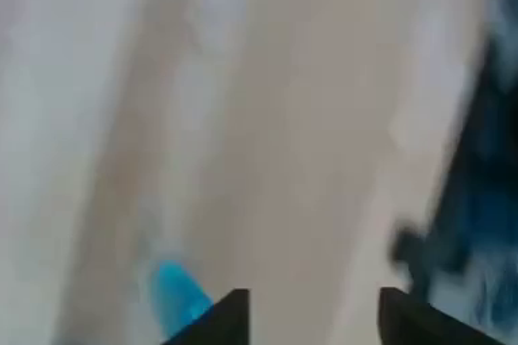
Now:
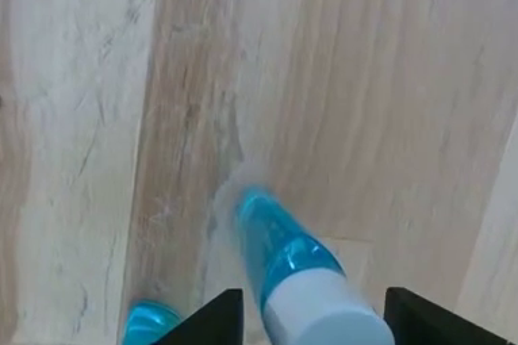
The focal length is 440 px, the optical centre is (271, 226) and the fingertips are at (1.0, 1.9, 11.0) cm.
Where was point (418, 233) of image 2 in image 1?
[295, 299]
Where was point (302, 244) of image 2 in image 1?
[203, 308]
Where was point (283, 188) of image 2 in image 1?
[192, 263]
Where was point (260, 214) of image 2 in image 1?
[173, 285]
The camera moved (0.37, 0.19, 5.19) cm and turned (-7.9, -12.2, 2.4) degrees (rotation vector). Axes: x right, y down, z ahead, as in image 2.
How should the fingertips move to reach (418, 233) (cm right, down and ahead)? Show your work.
Same point in image 1: (295, 299)
Lens distortion: small
Without the rotation = (295, 299) rotated by (7.9, 12.2, -2.4) degrees = (393, 236)
Shift in x = 393 − 418 = -25 px
Pixels from centre = 393 − 271 = 122 px
Depth = (focal length × move right − pixels from centre × move ahead) ÷ shift = (440 × 0.37 − 122 × 5.19) ÷ (-25) = (162.8 − 633.18) ÷ (-25) = -470.38 ÷ (-25) = 18.8 cm
Right of the camera = (x − centre x) × depth ÷ focal length = (418 − 271) × 18.8 ÷ 440 = 6.3 cm
Down from the camera = (y − centre y) × depth ÷ focal length = (233 − 226) × 18.8 ÷ 440 = 0.3 cm
From the fingertips = (right, down, depth) − fingertips = (6.3, 0.3, 18.8) − (1.0, 1.9, 11.0) = (5.3, -1.6, 7.8) cm
Between the fingers? no
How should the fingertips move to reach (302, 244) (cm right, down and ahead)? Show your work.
Same point in image 1: (203, 308)
Lens distortion: small
Without the rotation = (203, 308) rotated by (7.9, 12.2, -2.4) degrees = (300, 247)
Shift in y = 247 − 244 = 3 px, too small to triangulate
Depth by eye ≈ 11.2 cm
Right of the camera = (x − centre x) × depth ÷ focal length = (302 − 271) × 11.2 ÷ 440 = 0.8 cm
Down from the camera = (y − centre y) × depth ÷ focal length = (244 − 226) × 11.2 ÷ 440 = 0.5 cm
From the fingertips = (right, down, depth) − fingertips = (0.8, 0.5, 11.2) − (1.0, 1.9, 11.0) = (-0.2, -1.4, 0.2) cm
Between the fingers? maybe
